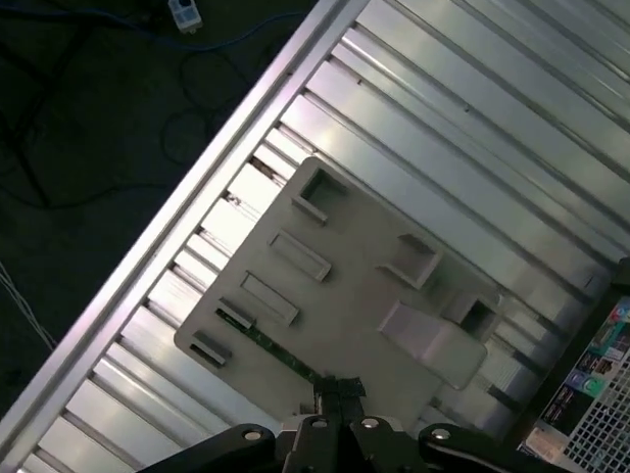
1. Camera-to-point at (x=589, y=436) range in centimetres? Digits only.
29.3
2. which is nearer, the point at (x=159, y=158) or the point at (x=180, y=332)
point at (x=180, y=332)
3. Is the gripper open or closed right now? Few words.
closed, on the green strip
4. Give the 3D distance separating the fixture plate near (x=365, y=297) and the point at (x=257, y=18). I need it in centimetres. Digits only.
114.9
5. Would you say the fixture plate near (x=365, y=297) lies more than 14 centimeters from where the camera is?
Yes.
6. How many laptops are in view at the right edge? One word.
One
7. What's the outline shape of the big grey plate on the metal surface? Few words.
rectangular with rounded corners
